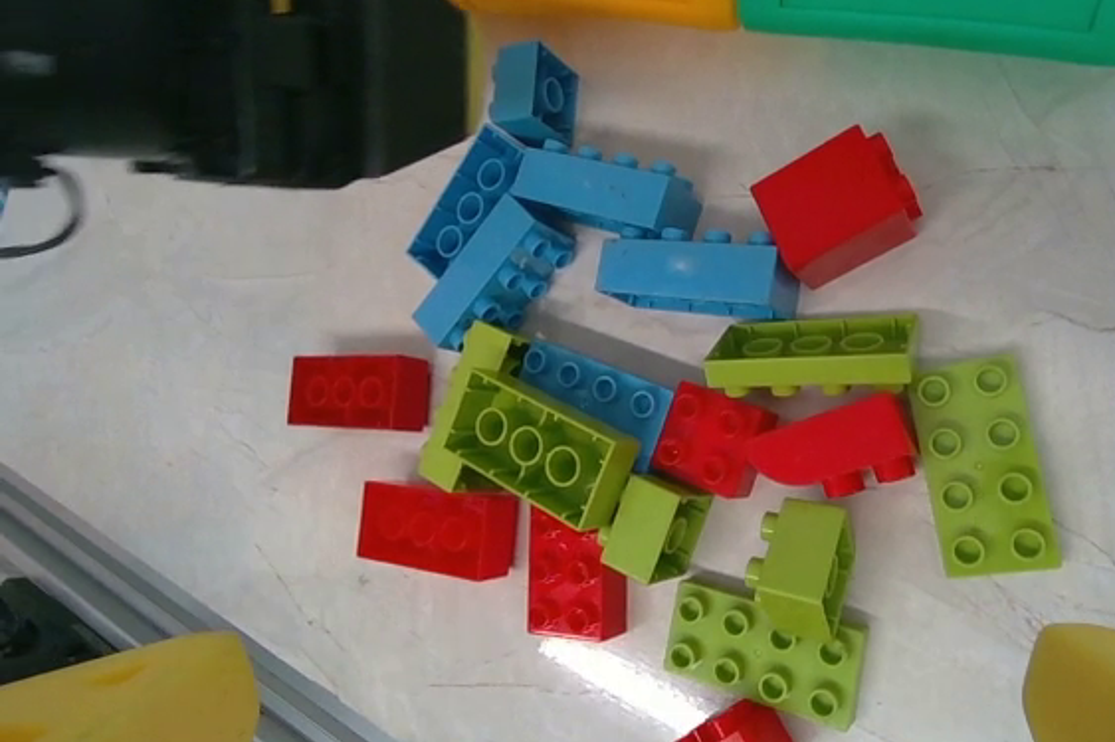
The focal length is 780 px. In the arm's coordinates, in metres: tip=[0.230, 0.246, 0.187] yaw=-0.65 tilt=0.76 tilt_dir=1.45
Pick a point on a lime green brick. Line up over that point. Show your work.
Lime green brick: pixel (987, 491)
Going straight down, the gripper lands at: (873, 571)
Gap right in the image ~ 0.035 m
Gap up in the image ~ 0.024 m
Image right, in the arm's axes = (cos(yaw), sin(yaw)) = (cos(-0.65), sin(-0.65)) = (0.796, -0.605)
Image up, in the arm's axes = (-sin(yaw), cos(yaw)) = (0.605, 0.796)
Move = gap right * image right + gap up * image up = 0.035 * (0.796, -0.605) + 0.024 * (0.605, 0.796) = (0.042, -0.002) m
Target = tip + move = (0.230, 0.246) + (0.042, -0.002) = (0.272, 0.244) m
Length of the move = sqrt(0.042**2 + (-0.002)**2) = 0.042 m
Already lined up (within 0.02 m)? 0.042 >= 0.02, so no
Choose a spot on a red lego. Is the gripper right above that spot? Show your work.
Red lego: pixel (838, 206)
Going straight down, the gripper lands at: (873, 571)
Gap right in the image ~ 0.002 m
Gap up in the image ~ 0.111 m
Image right, in the arm's axes = (cos(yaw), sin(yaw)) = (cos(-0.65), sin(-0.65)) = (0.796, -0.605)
Image up, in the arm's axes = (-sin(yaw), cos(yaw)) = (0.605, 0.796)
Move = gap right * image right + gap up * image up = 0.002 * (0.796, -0.605) + 0.111 * (0.605, 0.796) = (0.069, 0.087) m
Target = tip + move = (0.230, 0.246) + (0.069, 0.087) = (0.299, 0.333) m
Length of the move = sqrt(0.069**2 + 0.087**2) = 0.111 m
Lined up (within 0.02 m)? 0.111 >= 0.02, so no
